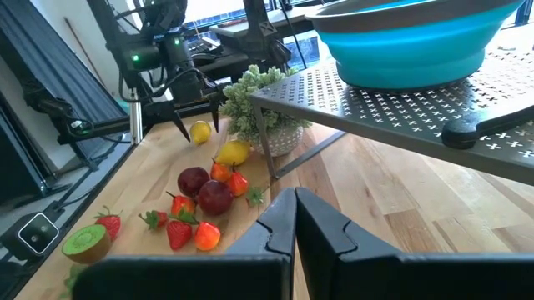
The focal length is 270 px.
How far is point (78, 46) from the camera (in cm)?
297.7
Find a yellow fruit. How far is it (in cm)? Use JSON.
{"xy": [232, 153], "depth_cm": 45.5}
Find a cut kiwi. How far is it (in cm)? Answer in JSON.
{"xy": [88, 245], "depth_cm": 32.6}
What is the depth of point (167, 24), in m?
0.494
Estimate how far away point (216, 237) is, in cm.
31.9
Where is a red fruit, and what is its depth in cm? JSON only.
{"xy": [108, 220], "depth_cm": 37.0}
